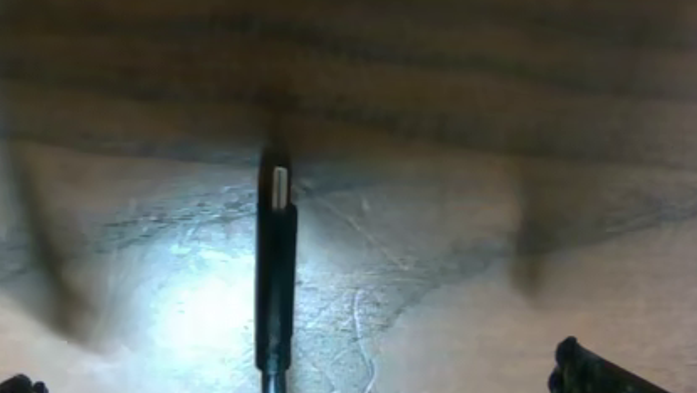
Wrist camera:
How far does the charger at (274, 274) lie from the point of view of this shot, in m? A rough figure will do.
~0.10 meters.
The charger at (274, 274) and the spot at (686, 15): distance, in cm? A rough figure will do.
~8 centimeters.
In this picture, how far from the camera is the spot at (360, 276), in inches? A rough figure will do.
~4 inches.
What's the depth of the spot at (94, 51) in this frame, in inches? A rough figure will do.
~3 inches.
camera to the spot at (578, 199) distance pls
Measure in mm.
~106 millimeters.
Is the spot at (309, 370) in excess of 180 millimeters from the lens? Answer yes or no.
No.
